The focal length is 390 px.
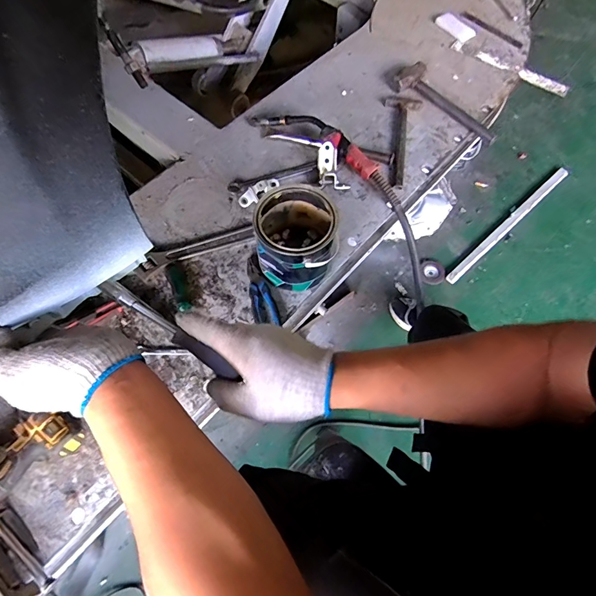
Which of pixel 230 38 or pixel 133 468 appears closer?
pixel 133 468

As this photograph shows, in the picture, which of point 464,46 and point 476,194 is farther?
point 476,194

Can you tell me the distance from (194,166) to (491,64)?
3.027 ft

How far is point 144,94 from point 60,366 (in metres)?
0.976

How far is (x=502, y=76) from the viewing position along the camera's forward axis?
1.120m

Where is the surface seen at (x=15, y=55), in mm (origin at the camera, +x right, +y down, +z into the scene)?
(-144, -124, 199)

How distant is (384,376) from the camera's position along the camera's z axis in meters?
0.365

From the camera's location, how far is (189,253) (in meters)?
0.852

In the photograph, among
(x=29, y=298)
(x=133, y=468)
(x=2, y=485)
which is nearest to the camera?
(x=133, y=468)

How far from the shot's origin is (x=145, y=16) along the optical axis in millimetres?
725

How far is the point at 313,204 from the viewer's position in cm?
77.6

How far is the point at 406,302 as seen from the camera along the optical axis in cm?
134.4

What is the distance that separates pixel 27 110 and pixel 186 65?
4.244ft

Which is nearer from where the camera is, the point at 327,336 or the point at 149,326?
the point at 149,326

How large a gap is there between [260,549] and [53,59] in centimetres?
34.7

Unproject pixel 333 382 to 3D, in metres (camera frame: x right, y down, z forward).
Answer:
(0.033, 0.079, 0.361)

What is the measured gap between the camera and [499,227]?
1544 millimetres

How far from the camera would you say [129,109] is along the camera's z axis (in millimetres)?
1013

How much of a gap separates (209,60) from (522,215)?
131.9 centimetres

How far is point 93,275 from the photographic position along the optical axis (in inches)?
14.44

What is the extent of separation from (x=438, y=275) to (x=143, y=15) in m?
1.170

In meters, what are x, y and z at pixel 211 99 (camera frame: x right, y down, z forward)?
(-0.356, -0.816, 1.595)

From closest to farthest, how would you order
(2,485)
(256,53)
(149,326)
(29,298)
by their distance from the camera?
(29,298) → (2,485) → (149,326) → (256,53)
